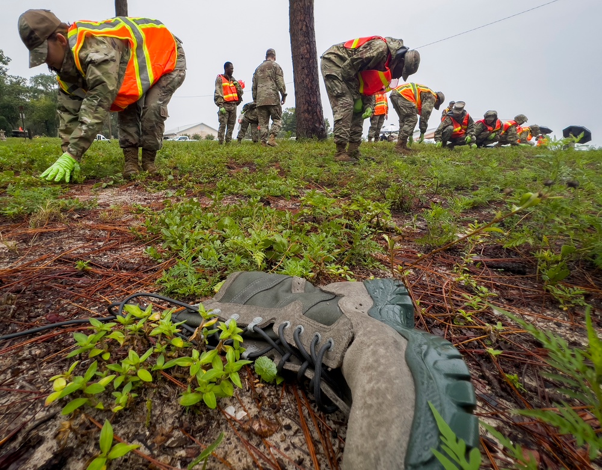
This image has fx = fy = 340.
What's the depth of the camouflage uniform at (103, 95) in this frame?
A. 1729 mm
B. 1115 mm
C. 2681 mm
A
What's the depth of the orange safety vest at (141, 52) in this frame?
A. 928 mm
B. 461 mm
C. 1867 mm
C
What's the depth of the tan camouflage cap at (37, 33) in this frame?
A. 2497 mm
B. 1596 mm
B
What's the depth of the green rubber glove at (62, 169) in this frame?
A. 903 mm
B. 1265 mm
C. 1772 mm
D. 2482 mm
C
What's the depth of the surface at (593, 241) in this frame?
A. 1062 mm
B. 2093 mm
A
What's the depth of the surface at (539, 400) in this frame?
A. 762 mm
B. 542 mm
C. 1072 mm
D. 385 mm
A
